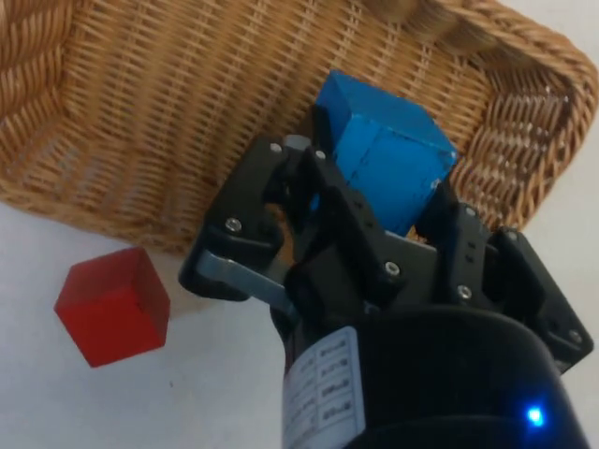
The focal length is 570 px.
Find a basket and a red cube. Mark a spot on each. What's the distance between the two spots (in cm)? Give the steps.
Basket: at (168, 121), depth: about 32.9 cm
Red cube: at (114, 307), depth: about 34.3 cm
Difference in the image plane: about 11.5 cm
Depth difference = 34.3 - 32.9 = 1.4 cm
Total distance = sqrt(difference in the image plane^2 + depth difference^2) = sqrt(11.5^2 + 1.4^2) = 11.6 cm
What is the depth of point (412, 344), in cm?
11.4
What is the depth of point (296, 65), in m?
0.33
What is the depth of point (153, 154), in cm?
33.9
